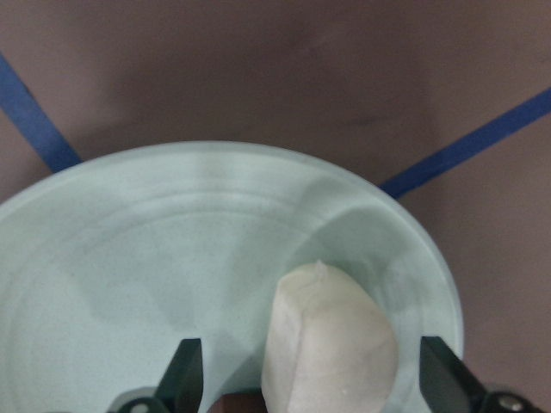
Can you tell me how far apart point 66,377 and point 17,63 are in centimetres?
11.5

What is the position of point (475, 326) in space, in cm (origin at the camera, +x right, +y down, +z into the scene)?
(9.5, 5.9, 19.3)

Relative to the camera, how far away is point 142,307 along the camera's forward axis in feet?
0.496

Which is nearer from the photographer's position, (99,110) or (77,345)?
(99,110)

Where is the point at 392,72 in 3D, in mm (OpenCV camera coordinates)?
(40, -47, 142)

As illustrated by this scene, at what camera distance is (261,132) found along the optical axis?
0.141 m

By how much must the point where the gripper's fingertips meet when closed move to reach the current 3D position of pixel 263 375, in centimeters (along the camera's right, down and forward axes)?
(-1.8, 1.2, 0.4)

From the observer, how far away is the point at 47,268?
0.137 meters

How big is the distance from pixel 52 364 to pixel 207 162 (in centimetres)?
10.3

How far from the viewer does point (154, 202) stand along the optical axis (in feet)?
0.444

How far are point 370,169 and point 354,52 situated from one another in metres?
0.043

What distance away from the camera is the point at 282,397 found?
0.459ft

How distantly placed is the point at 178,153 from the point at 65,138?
1.75 inches

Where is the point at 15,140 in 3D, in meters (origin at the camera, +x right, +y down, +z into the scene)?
(-0.083, -0.021, 0.125)

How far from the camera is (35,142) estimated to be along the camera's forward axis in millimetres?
127

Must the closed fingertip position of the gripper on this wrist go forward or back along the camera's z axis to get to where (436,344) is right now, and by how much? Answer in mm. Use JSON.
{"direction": "back", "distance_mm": 21}

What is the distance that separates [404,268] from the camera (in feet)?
0.510

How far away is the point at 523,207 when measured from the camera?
0.571 ft

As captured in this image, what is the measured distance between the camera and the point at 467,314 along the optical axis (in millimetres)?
189

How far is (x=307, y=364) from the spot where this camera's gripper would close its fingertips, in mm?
30

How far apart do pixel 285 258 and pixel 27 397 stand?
4.42 inches

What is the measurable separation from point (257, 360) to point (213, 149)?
3.94 inches

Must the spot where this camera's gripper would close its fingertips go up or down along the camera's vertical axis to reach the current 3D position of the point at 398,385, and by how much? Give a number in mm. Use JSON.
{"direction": "down", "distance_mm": 23}

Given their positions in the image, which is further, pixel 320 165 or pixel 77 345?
pixel 77 345
